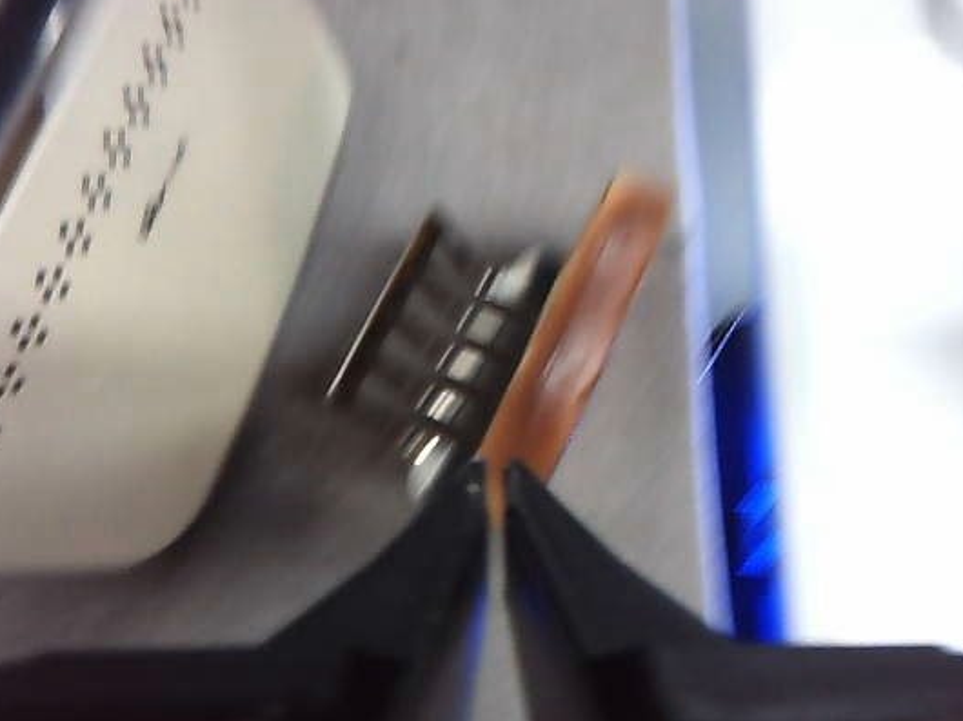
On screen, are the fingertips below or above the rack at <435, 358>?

In the image, the fingertips are below the rack at <435, 358>.

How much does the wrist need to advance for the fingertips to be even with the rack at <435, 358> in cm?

That'd be 21.1 centimetres.

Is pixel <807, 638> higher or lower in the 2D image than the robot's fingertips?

Pixel <807, 638> is lower in the 2D image.

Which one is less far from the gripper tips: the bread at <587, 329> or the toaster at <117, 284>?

Nearer: the bread

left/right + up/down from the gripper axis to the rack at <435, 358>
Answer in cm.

Move the gripper 2.6 centimetres to the left and 6.4 centimetres down.

